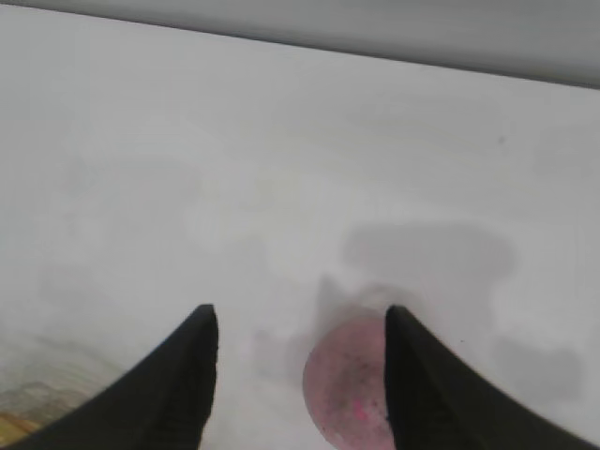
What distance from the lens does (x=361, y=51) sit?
0.34m

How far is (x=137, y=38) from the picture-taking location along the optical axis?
0.36 meters

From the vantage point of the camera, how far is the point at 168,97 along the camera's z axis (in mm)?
340

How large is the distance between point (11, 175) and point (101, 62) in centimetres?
10.8

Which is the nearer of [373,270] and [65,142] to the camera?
[373,270]

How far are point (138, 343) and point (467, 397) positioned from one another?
0.878 ft

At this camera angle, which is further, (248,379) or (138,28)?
(138,28)

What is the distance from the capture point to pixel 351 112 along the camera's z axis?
0.30 m

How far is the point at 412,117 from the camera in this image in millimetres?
289

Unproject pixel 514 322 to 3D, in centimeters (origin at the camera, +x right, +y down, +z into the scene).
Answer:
(11.0, 5.7, 25.4)

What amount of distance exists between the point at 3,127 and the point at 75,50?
0.08 meters

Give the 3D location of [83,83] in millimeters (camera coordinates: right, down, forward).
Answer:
(-164, -98, 362)

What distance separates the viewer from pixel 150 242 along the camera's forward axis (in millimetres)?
320

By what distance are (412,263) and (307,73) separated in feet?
0.46

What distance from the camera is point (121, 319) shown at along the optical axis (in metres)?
0.31

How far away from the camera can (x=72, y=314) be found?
1.064 ft

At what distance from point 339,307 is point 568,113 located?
6.54 inches

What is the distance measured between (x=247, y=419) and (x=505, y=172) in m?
0.20

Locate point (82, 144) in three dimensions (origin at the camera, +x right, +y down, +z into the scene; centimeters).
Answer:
(-15.9, -5.1, 35.1)

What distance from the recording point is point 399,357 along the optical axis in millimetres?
106
